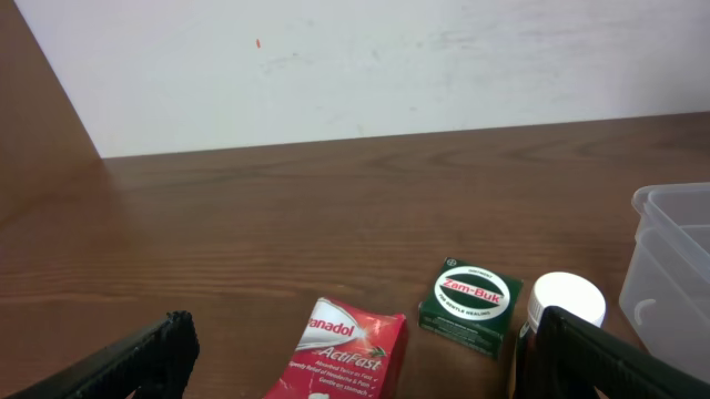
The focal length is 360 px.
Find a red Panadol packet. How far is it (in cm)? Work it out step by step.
Position in the image: (346, 360)
Opposite edges: (296, 348), (398, 370)
Apparent size = sqrt((398 - 296)**2 + (370 - 348)**2) = 104 px
Real size ~ 7.0 cm
Distance from the camera = focal length * real size / apparent size = 360 * 7.0 / 104 = 24.2 cm
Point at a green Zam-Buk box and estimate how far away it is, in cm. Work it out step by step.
Position in the image: (467, 308)
Opposite edges: (431, 290), (509, 319)
Apparent size = sqrt((509 - 431)**2 + (319 - 290)**2) = 83 px
Real size ~ 5.9 cm
Distance from the camera = focal length * real size / apparent size = 360 * 5.9 / 83 = 25.6 cm
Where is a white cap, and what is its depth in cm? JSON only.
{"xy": [563, 289], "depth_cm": 16.7}
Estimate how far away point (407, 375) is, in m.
0.253
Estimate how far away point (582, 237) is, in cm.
35.0
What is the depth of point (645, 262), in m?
0.231
